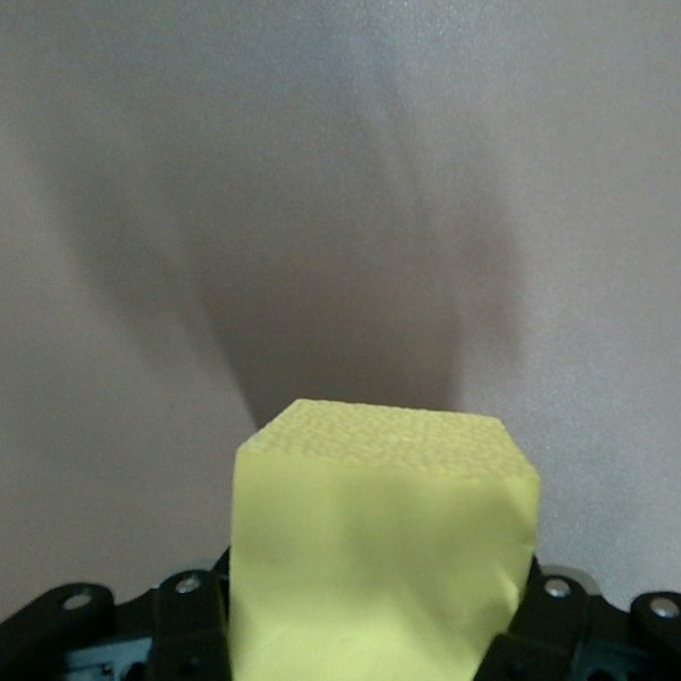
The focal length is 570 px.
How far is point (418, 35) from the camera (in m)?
0.17
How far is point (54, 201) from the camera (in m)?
0.19
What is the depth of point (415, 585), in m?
0.11
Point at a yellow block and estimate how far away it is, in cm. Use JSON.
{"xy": [384, 538], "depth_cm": 11.1}
